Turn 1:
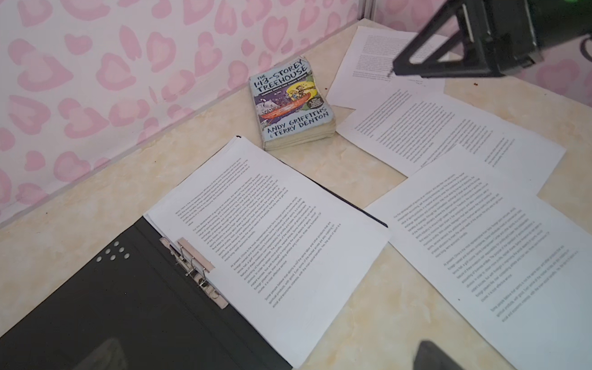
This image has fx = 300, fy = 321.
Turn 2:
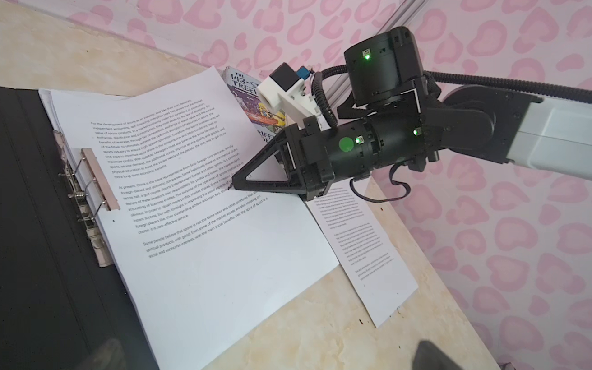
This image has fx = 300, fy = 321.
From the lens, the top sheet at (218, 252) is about thirteen inches away.
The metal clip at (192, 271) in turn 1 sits sixteen inches from the camera.
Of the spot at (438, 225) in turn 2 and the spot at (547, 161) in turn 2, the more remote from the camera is the spot at (438, 225) in turn 2.
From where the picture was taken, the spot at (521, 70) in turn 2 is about twenty-seven inches away.
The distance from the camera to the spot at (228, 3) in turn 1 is twenty-three inches.
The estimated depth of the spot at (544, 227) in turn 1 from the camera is seventeen inches.
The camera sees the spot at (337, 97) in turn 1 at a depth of twenty-four inches.
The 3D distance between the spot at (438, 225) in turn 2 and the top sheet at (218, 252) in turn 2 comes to twenty-four inches.
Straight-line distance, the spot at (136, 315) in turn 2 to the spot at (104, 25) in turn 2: seventeen inches.
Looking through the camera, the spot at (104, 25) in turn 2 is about eighteen inches away.
